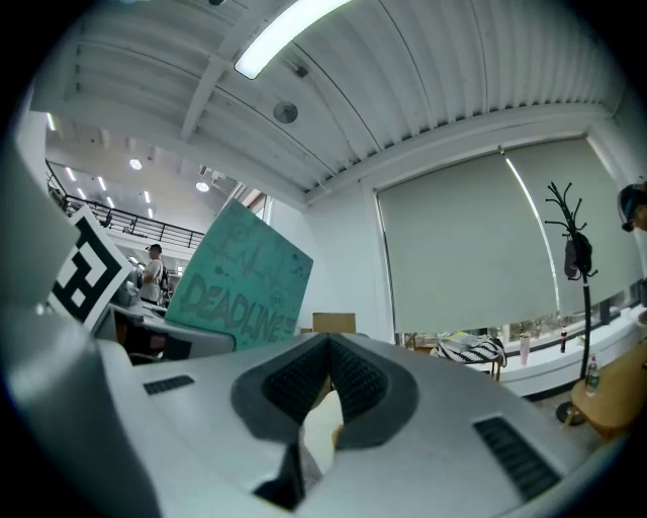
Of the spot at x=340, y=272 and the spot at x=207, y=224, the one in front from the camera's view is the spot at x=340, y=272.
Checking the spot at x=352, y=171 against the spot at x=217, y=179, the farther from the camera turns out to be the spot at x=217, y=179.
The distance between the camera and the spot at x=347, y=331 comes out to 170 cm.
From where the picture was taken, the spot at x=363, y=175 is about 195 cm away.
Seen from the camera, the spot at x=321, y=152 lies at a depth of 178 cm.
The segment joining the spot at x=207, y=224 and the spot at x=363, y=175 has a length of 748 cm.
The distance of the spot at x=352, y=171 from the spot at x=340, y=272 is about 145 cm.
